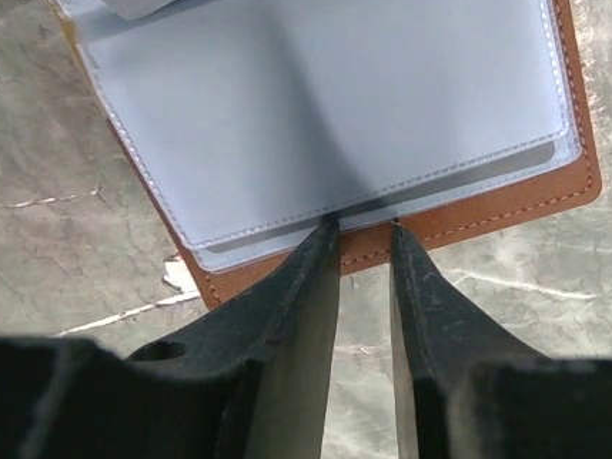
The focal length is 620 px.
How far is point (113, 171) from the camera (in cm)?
14.5
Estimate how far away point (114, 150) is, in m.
0.14
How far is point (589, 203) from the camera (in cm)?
16.0
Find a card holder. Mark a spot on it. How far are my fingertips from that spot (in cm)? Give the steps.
Where the fingertips would meet: at (363, 240), depth ≈ 14.9 cm
Card holder: at (351, 84), depth ≈ 13.0 cm
Ahead = object depth − fingertip depth = 13.0 − 14.9 = -1.9 cm
Right of the fingertips ≈ -0.2 cm
Down from the fingertips ≈ -3.5 cm
Straight-line distance = √(ahead² + right² + down²) = √((-1.9)² + (-0.2)² + (-3.5)²) = 4.0 cm
